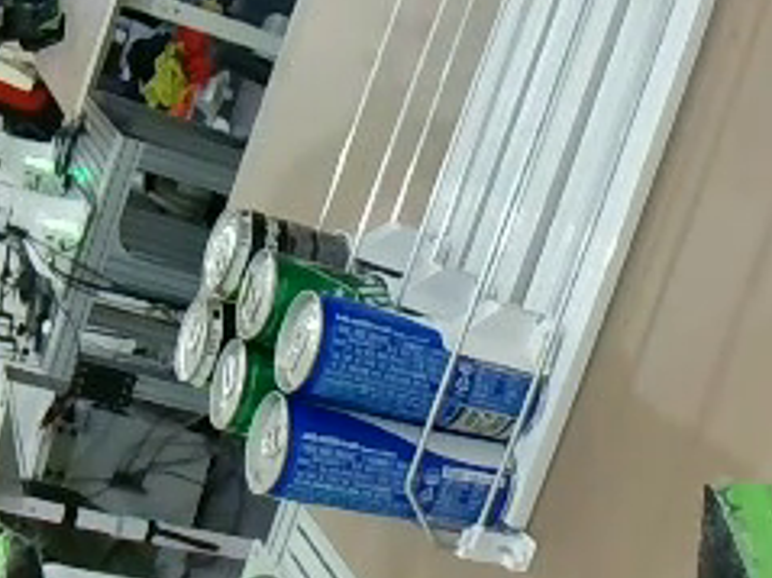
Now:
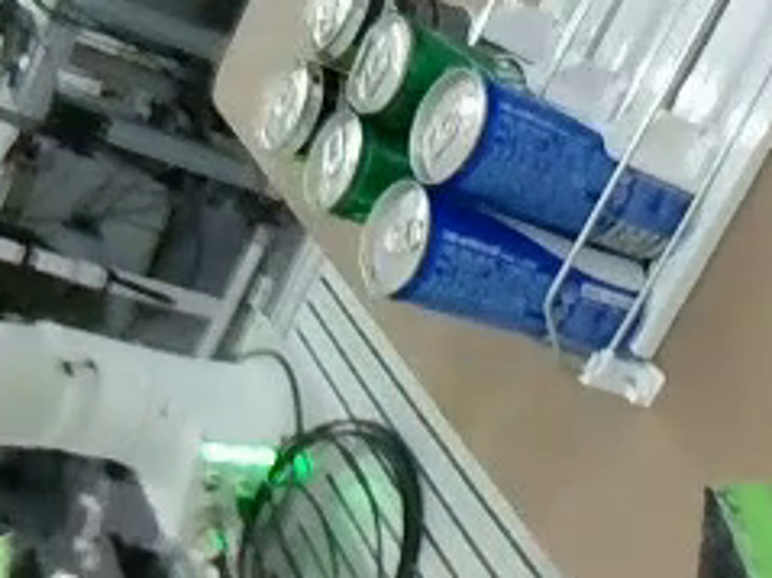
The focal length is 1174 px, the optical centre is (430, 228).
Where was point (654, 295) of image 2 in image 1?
[516, 470]
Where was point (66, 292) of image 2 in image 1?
[113, 547]
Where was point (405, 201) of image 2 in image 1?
[274, 411]
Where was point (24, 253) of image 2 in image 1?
[66, 512]
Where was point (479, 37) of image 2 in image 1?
[356, 259]
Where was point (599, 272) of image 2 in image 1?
[457, 454]
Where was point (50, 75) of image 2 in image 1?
[72, 338]
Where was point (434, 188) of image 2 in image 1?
[292, 396]
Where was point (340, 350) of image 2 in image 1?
[324, 565]
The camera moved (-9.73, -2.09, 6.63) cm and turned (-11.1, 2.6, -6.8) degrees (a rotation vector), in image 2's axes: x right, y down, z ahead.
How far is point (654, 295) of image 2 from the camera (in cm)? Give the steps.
Match in image 1: (516, 470)
Lens distortion: small
With the camera's turn undone = (516, 470) rotated by (11.1, -2.6, 6.8) degrees = (446, 245)
Disparity in x = 446 − 654 = -208 px
Pixels from centre = 446 − 430 = 16 px
Depth = (focal length × move right − pixels from centre × move ahead) ÷ disparity = (1174 × (-9.73) − 16 × 6.63) ÷ (-208) = (-11423.02 − 106.08) ÷ (-208) = -11529.1 ÷ (-208) = 55.4 cm
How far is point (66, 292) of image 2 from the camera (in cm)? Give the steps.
Match in image 1: (113, 547)
Lens distortion: too large to triangulate
Depth ≈ 318.2 cm
